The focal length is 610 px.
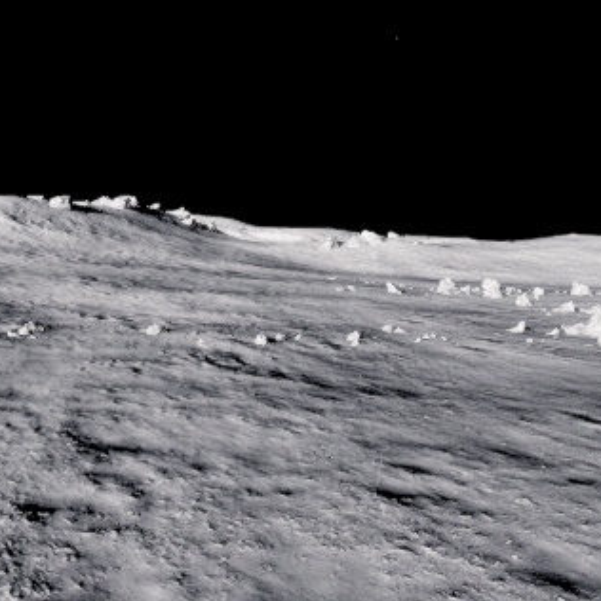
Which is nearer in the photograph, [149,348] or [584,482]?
[584,482]

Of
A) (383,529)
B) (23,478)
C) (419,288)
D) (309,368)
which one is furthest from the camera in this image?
(419,288)

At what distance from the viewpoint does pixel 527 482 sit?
879cm

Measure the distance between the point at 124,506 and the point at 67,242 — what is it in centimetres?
6820

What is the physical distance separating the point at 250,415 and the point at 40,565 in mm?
5650

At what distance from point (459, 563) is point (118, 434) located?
552 cm

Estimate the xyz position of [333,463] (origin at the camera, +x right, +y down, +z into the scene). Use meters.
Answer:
(0.46, 2.19, 9.07)

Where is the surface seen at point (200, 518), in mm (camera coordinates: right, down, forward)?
(-1078, 2263, 7048)

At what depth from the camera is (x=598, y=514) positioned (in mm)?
7833

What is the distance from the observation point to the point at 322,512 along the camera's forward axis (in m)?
7.39

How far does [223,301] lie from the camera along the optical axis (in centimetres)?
3243

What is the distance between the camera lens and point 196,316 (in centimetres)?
2602

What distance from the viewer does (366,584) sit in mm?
5909

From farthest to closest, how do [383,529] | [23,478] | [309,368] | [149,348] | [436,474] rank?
1. [149,348]
2. [309,368]
3. [436,474]
4. [23,478]
5. [383,529]

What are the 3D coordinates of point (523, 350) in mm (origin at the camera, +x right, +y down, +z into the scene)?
(7663, 1573, 21648)

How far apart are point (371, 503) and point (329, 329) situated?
16.4m

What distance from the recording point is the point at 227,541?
657 centimetres

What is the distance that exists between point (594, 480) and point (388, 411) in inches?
156

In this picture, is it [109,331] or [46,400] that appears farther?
[109,331]

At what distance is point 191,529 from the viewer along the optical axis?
676cm

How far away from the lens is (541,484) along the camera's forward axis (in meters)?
8.75

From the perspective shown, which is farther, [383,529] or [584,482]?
[584,482]

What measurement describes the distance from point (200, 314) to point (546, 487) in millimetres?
19643
